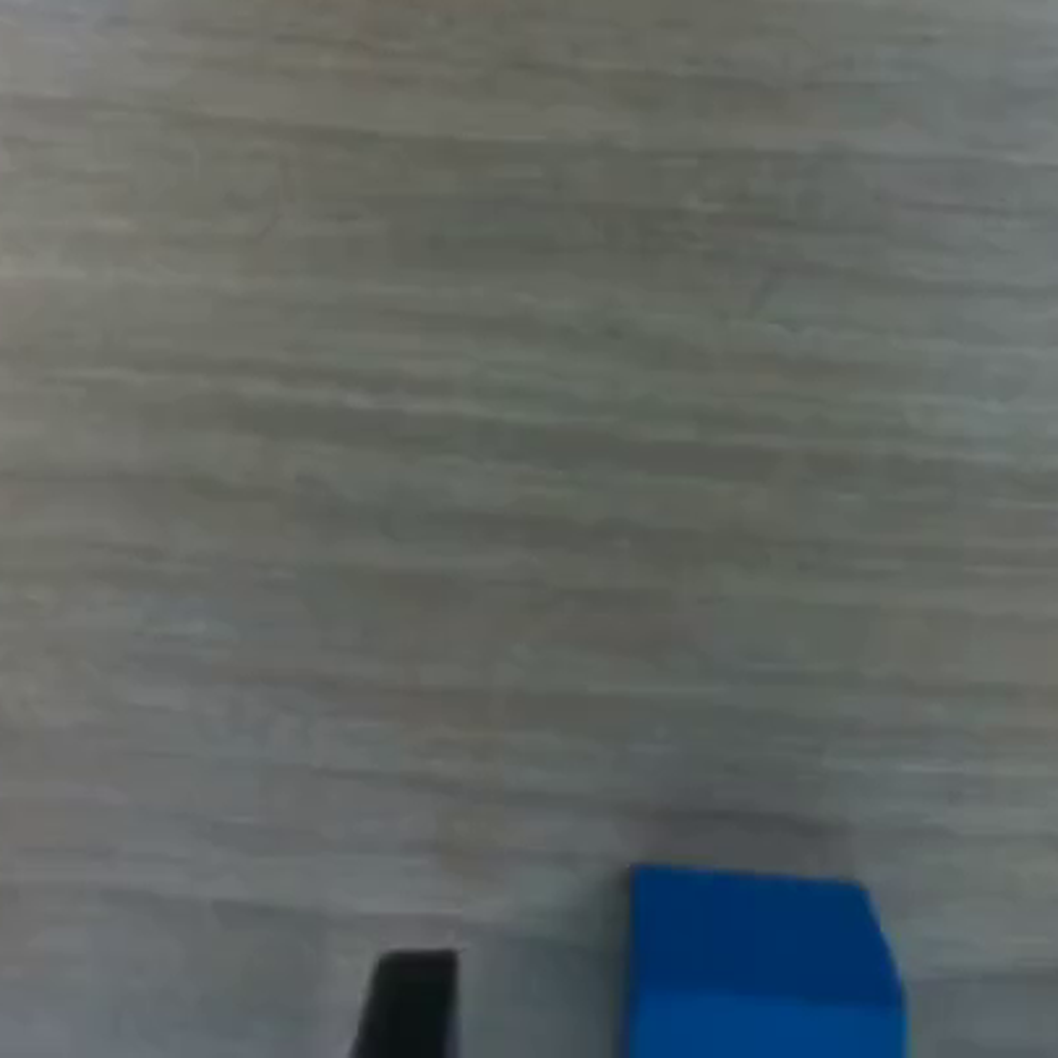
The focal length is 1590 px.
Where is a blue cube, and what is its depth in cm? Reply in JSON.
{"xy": [748, 965], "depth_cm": 15.0}
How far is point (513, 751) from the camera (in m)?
0.168
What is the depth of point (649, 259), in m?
0.158
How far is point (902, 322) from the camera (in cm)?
15.9
